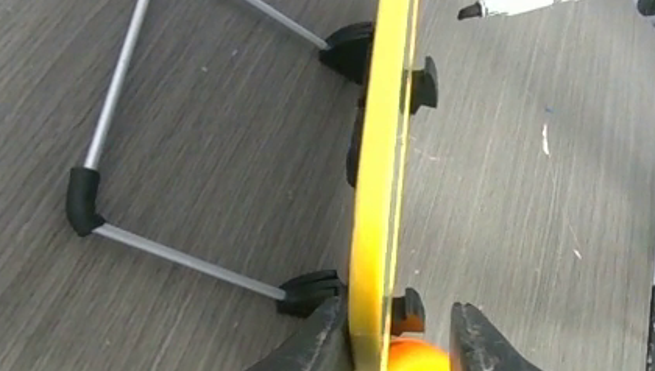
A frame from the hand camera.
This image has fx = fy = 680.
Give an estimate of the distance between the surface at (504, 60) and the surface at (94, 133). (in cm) 31.5 cm
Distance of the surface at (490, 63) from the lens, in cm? 48.3 cm
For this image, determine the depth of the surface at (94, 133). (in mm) 290 mm
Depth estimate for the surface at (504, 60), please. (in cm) 49.6 cm
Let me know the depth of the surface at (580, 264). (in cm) 46.8 cm
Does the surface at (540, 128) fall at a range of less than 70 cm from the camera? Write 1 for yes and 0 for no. 1
